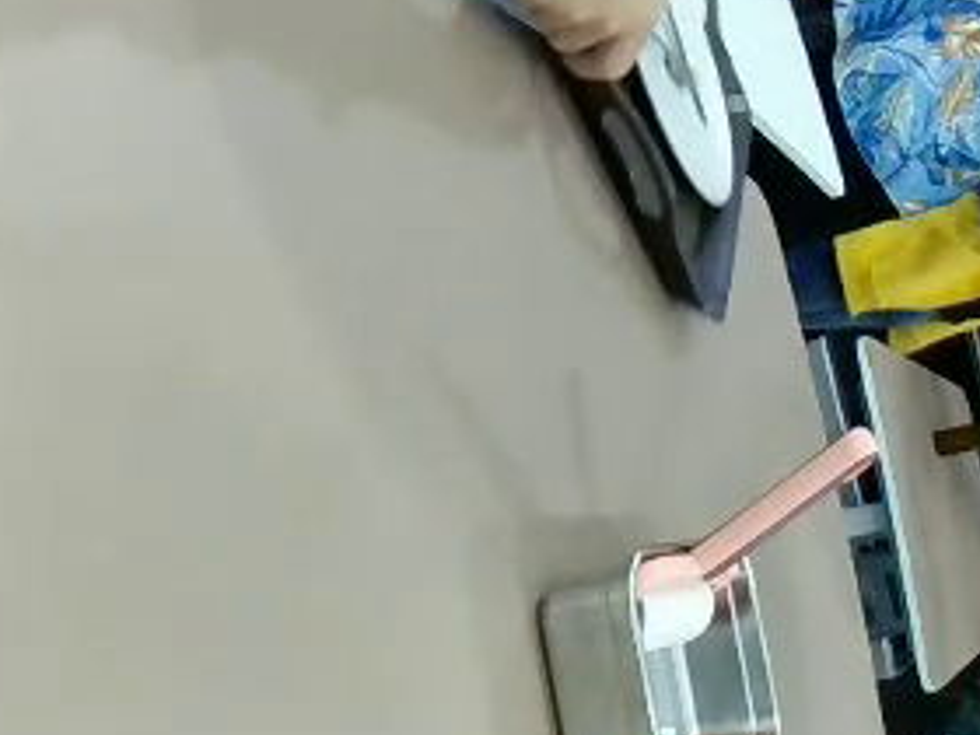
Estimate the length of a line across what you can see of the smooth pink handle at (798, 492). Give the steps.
Real size ≈ 10.8 cm
Endpoints: (697, 566), (873, 439)
Size in pixels = √((873 - 697)² + (566 - 439)²) = 217 px
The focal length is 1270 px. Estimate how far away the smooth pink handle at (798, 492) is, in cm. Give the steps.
Distance from the camera = focal length · real size / size in pixels = 1270 · 10.8 / 217 = 63.2 cm
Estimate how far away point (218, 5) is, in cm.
49.9
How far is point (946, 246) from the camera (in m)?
1.941
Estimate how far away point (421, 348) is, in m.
0.571
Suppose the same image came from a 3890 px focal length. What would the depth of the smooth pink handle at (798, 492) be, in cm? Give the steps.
Distance from the camera = focal length · real size / size in pixels = 3890 · 10.8 / 217 = 193.6 cm
